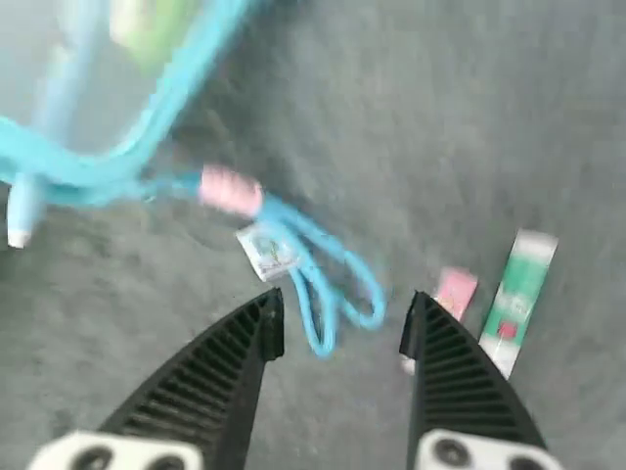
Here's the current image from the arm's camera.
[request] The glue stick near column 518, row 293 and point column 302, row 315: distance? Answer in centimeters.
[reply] 11.7 cm
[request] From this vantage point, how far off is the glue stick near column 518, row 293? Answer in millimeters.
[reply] 238 mm
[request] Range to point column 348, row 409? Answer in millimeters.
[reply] 249 mm
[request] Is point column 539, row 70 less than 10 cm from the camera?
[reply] no
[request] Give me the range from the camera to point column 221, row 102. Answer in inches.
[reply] 9.1 in
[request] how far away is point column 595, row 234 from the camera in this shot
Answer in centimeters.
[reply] 25.1 cm
